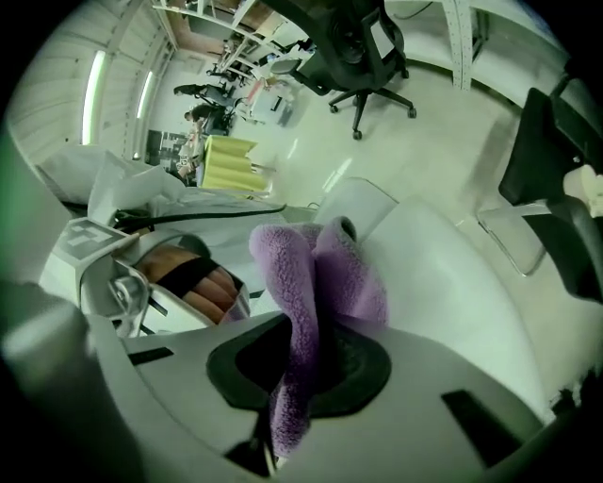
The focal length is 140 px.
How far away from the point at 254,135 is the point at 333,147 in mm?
1643

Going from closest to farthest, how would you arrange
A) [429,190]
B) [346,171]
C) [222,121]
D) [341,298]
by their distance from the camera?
[341,298] → [429,190] → [346,171] → [222,121]

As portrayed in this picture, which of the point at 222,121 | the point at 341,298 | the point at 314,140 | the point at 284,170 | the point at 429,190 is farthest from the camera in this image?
the point at 222,121

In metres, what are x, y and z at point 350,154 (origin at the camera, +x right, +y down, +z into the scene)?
(0.333, -0.624, 0.882)

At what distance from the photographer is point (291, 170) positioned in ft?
4.234

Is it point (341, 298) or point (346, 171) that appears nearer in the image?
point (341, 298)

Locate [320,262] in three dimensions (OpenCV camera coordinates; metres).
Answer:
(0.012, 0.014, 0.101)

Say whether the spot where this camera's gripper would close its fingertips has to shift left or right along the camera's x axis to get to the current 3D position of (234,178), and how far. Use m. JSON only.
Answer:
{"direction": "left", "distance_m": 0.621}

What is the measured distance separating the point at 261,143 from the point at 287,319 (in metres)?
2.240

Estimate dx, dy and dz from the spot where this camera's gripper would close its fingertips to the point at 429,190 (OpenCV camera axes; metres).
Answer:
(0.675, -0.334, 0.480)

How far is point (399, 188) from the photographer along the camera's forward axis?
0.695 m

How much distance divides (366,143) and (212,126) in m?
4.827

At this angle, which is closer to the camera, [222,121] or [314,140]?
[314,140]

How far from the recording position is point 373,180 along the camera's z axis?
2.601 feet

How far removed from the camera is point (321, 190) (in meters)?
1.054

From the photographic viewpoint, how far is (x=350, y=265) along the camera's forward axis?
0.099 metres

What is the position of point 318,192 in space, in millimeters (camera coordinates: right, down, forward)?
(119, -389, 1072)

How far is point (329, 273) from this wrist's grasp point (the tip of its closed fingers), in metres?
0.041

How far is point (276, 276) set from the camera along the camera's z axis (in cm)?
8.2

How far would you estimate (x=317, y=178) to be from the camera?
1.085 metres

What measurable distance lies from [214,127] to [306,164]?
171.82 inches

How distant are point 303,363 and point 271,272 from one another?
6.1 centimetres

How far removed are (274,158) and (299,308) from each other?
1.764 m

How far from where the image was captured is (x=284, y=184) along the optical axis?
1.362 meters

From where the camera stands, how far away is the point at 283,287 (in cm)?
7.9

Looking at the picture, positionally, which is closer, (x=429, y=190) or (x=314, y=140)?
(x=429, y=190)
